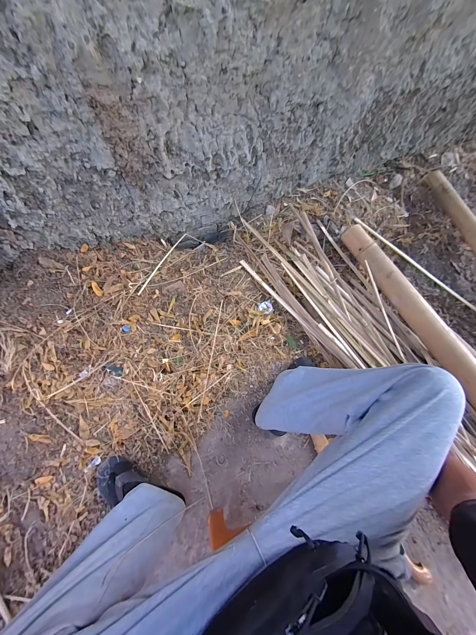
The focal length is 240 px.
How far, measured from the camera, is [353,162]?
0.992 meters

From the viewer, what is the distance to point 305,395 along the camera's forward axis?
1.997 ft

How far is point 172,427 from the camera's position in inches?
28.25

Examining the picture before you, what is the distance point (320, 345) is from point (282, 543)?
1.833 feet

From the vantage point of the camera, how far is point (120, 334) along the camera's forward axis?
78.0cm

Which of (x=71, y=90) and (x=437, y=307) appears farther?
(x=437, y=307)

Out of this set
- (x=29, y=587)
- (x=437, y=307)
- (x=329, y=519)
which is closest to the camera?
(x=329, y=519)

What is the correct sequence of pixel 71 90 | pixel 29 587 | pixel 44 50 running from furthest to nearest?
pixel 29 587
pixel 71 90
pixel 44 50

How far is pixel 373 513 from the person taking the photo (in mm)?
373

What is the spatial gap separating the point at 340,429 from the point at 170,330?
23.00 inches

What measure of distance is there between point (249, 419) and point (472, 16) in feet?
4.448

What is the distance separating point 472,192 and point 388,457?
140.4cm

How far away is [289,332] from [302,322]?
58 millimetres

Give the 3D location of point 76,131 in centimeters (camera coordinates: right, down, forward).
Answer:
(-38.8, -44.3, 56.7)

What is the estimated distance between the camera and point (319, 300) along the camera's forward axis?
84.0cm

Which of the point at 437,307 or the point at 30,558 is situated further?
the point at 437,307

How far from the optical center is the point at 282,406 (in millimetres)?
624

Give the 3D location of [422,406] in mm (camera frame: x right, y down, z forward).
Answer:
(322, 155, 414)

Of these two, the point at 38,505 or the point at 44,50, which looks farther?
the point at 38,505

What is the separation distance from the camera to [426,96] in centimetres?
86.7

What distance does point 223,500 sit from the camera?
663mm

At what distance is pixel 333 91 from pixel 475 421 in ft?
3.530

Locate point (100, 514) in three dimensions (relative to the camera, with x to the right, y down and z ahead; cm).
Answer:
(-37.5, 53.7, 64.0)
